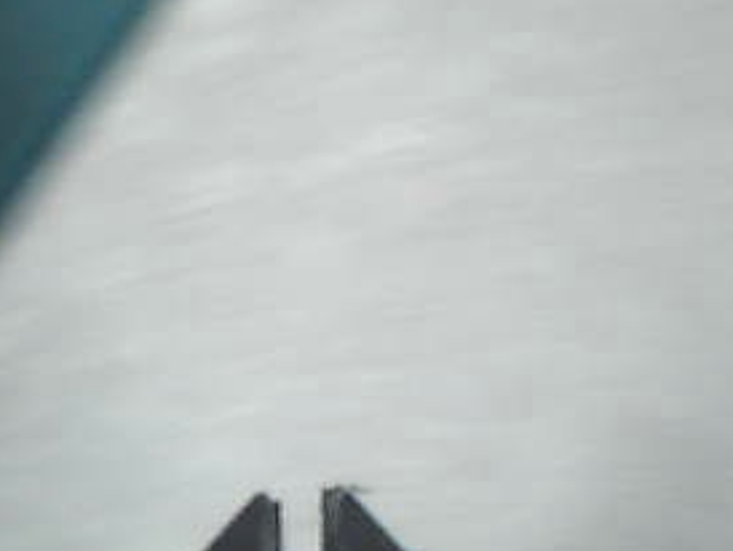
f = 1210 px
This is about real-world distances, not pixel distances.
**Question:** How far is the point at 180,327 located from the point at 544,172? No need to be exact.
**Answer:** 127 mm

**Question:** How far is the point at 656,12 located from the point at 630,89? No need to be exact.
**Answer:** 42 mm

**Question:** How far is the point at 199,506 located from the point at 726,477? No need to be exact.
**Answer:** 138 mm

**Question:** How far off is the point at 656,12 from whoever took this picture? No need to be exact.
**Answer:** 431 mm

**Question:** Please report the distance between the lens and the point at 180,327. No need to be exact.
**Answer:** 328 mm

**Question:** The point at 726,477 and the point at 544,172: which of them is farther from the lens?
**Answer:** the point at 544,172

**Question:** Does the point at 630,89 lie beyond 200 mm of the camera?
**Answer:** yep

